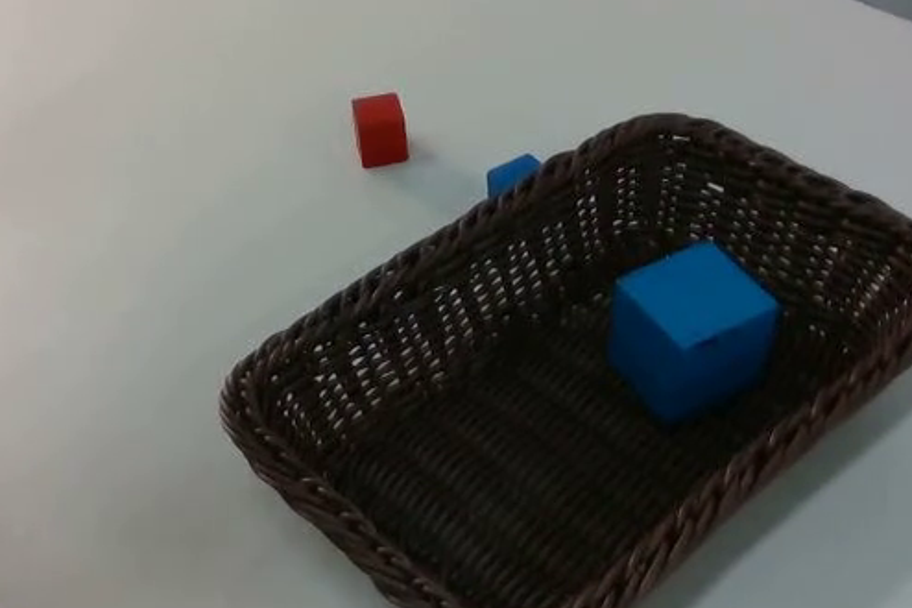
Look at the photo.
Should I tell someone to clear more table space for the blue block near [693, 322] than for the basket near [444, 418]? no
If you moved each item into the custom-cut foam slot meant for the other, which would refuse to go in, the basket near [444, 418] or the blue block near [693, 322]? the basket
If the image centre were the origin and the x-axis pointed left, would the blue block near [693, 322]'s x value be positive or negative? negative
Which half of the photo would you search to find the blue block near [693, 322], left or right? right
